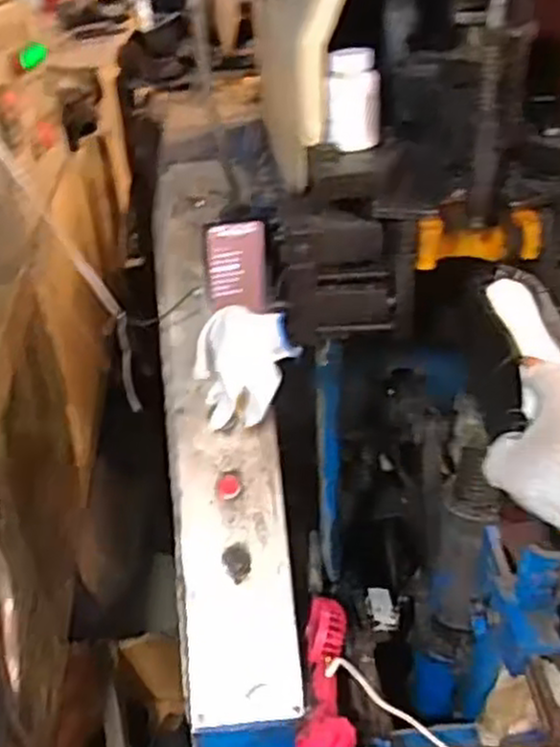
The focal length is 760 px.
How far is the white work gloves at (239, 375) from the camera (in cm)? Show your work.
Edge pixels: (245, 306), (245, 429)
Physical size ≈ 13.1 cm
Size in pixels = 429 - 306 = 123 px
Distance = focal length * physical size / size in pixels = 760 * 13.1 / 123 = 80.9 cm
